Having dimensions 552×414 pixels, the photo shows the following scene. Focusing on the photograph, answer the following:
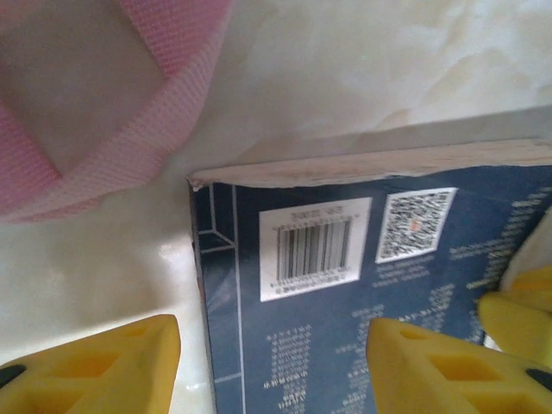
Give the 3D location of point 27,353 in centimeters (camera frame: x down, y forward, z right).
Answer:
(4.0, 9.3, -6.7)

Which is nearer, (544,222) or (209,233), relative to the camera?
(209,233)

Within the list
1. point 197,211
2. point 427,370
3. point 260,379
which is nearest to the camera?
point 427,370

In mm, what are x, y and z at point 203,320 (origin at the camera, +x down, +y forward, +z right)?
(34, 105, -21)

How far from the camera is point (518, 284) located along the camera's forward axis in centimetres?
13.8

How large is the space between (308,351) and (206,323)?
0.128 ft

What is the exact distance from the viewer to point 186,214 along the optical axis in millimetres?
90

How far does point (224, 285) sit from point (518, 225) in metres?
0.11

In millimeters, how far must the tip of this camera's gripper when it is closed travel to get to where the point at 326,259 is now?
27

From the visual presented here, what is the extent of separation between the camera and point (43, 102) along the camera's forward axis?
6.9 cm

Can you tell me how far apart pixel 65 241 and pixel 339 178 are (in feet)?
0.24

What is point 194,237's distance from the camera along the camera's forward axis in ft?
0.30

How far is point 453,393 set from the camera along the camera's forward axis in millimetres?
57

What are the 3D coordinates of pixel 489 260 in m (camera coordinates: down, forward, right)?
(0.019, 0.128, 0.083)

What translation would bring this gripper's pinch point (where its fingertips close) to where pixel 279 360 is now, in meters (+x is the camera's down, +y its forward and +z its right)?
(0.016, 0.020, 0.002)

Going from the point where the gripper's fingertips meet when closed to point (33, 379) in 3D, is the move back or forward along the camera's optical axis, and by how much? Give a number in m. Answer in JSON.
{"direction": "back", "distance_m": 0.033}

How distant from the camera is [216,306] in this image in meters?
0.10

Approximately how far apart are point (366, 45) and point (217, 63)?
39mm

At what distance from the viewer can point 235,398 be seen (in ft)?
0.38

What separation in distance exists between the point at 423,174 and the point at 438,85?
26 millimetres

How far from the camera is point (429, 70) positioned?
0.10 metres

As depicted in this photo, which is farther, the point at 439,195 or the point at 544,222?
the point at 544,222

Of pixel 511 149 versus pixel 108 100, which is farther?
pixel 511 149

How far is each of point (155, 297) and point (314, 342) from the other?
5.5 centimetres

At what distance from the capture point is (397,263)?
115 mm

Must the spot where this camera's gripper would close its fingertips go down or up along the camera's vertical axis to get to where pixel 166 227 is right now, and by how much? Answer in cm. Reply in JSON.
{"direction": "up", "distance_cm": 3.0}

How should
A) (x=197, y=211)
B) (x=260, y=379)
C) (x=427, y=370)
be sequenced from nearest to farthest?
(x=427, y=370), (x=197, y=211), (x=260, y=379)
